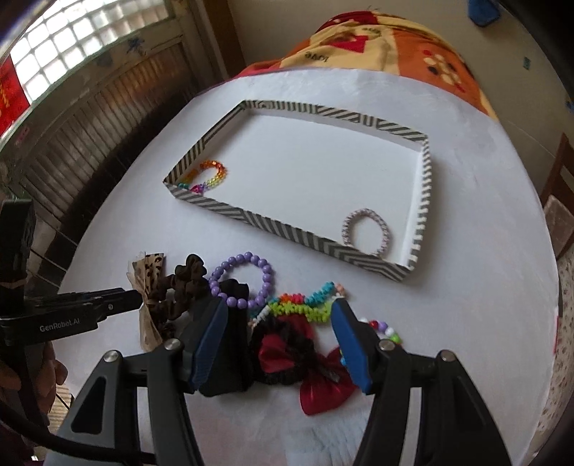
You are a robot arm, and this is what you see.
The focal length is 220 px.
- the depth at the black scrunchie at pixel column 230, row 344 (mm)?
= 174
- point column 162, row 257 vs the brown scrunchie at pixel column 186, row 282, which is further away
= point column 162, row 257
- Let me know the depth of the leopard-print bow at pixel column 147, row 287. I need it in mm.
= 211
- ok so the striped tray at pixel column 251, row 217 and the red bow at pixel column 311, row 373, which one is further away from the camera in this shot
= striped tray
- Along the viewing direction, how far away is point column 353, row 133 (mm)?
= 305
